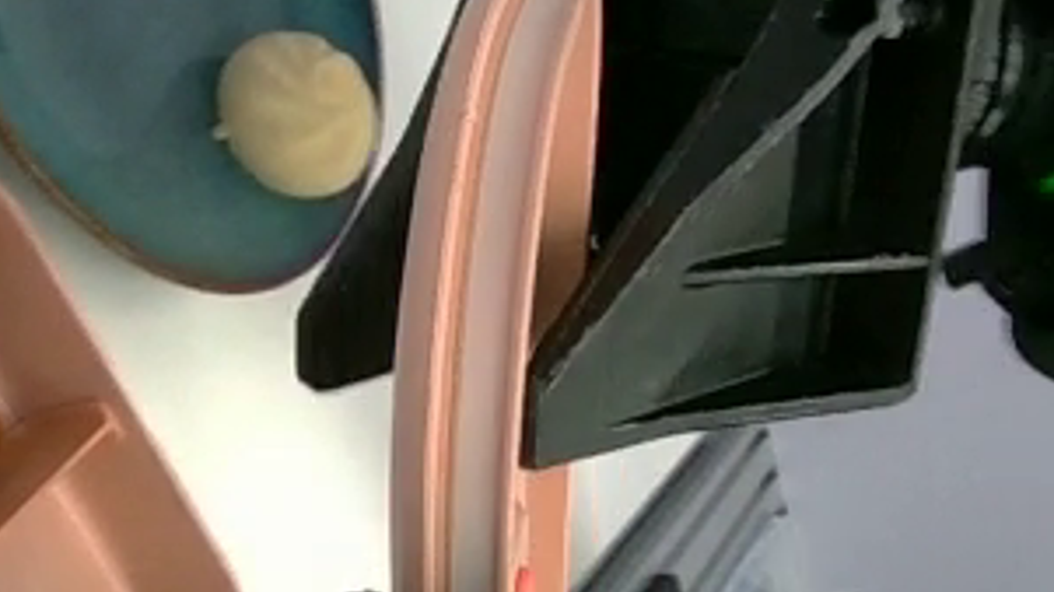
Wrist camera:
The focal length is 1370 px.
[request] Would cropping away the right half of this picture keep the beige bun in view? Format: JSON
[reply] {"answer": "yes"}
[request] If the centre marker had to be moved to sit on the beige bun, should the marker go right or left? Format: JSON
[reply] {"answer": "left"}
